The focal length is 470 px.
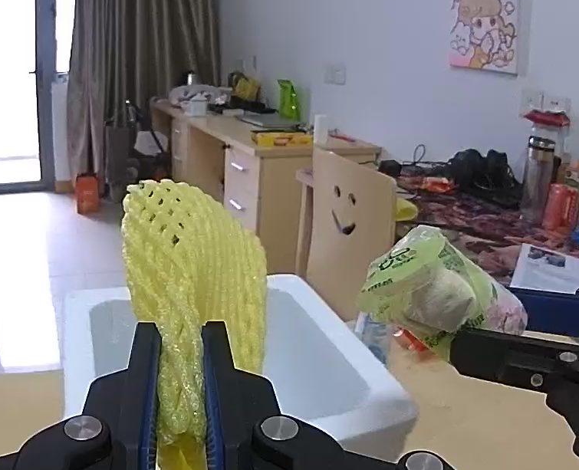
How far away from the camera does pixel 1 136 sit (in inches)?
122.45

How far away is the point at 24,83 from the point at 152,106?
1.07 metres

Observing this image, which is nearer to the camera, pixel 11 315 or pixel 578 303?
pixel 578 303

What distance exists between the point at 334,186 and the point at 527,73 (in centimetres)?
72.4

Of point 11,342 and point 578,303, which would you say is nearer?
point 578,303

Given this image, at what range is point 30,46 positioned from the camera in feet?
9.81

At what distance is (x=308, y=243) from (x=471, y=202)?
1.647 feet

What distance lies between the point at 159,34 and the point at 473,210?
2914mm

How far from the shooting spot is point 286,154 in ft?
5.70

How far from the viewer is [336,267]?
1.25 meters

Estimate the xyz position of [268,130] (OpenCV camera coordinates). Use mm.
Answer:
(-90, -470, 2111)

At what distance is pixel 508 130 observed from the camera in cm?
136.1

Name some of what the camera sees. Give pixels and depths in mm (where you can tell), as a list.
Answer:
- white foam box [337,356]: 286 mm
- yellow foam fruit net [191,271]

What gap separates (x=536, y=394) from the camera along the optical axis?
495 millimetres

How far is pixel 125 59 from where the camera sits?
10.429ft

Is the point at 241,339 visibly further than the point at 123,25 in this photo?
No

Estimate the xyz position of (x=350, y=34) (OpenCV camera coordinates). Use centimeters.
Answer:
(31.0, -89.9, 201.5)

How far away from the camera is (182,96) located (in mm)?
2823
